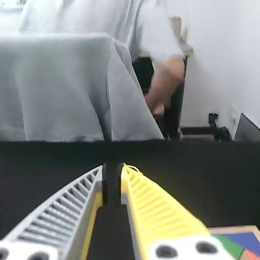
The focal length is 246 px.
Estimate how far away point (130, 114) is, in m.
0.562
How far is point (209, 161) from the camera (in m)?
0.501
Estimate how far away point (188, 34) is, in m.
2.154
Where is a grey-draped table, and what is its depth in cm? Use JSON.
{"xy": [32, 87], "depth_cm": 49.5}
